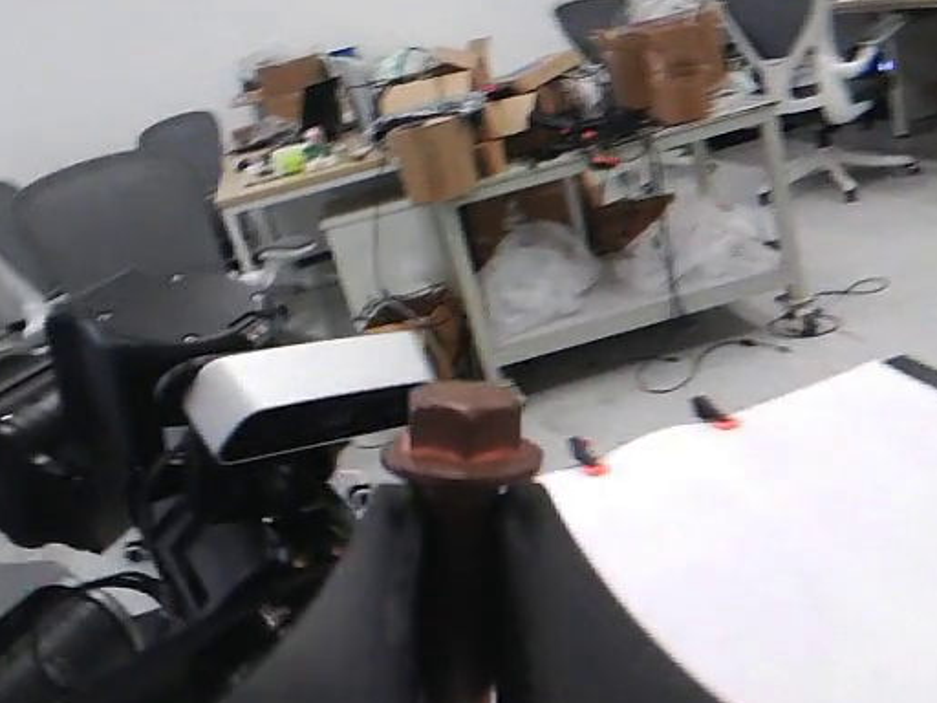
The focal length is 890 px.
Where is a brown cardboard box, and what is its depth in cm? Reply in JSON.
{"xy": [434, 151], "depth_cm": 228.3}
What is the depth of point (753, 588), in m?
0.592
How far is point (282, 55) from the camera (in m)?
3.640
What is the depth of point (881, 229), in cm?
316.3
